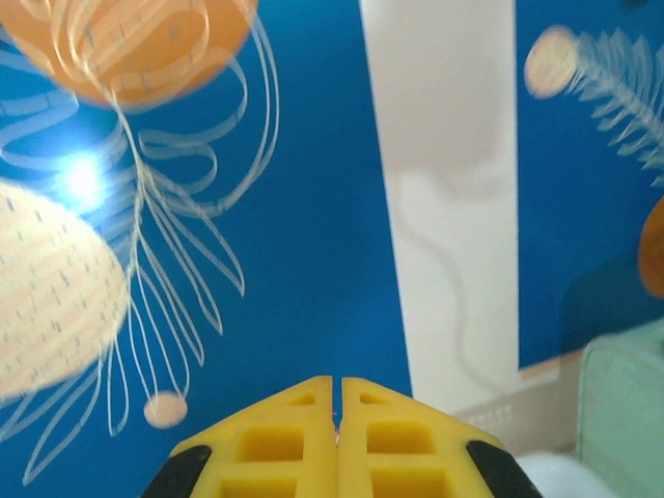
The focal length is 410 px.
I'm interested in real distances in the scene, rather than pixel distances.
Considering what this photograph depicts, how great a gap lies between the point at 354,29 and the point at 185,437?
0.372 metres

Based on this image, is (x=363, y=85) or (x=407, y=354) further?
(x=407, y=354)

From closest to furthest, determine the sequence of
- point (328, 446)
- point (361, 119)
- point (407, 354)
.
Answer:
point (328, 446)
point (361, 119)
point (407, 354)

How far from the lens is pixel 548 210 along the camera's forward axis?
0.384 meters

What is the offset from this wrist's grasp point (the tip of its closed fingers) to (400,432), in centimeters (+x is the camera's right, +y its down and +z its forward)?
(1.1, -0.2, -2.2)

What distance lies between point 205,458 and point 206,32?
0.283 metres

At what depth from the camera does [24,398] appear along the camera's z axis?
32.2 centimetres

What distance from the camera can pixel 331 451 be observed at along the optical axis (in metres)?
0.063

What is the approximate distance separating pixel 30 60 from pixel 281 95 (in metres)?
0.159

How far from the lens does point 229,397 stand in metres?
0.369

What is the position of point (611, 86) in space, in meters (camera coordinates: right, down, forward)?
(0.247, -0.143, 0.357)

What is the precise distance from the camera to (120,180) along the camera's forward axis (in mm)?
288

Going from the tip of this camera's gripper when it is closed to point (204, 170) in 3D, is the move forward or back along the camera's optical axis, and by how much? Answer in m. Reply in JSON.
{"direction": "forward", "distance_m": 0.207}

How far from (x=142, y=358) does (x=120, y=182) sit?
0.147 meters

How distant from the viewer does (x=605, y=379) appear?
336 mm

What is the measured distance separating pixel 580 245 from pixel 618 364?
0.133m

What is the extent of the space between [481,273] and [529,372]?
150 millimetres

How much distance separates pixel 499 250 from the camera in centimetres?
38.6

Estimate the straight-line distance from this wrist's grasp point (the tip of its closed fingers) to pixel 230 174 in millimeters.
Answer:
243

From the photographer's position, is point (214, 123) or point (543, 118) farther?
point (543, 118)

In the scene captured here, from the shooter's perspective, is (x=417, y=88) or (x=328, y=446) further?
(x=417, y=88)

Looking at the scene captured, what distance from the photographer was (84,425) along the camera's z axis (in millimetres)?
343

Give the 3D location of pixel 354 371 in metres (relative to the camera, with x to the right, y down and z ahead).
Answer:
(0.021, 0.119, 0.394)

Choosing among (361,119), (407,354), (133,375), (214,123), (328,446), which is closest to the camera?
(328,446)

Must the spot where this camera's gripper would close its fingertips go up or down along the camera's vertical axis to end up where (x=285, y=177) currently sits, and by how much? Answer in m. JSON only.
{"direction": "up", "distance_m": 0.089}

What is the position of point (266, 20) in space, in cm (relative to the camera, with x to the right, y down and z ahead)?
(-4.6, -15.7, 27.8)

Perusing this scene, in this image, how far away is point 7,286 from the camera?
29.3 centimetres
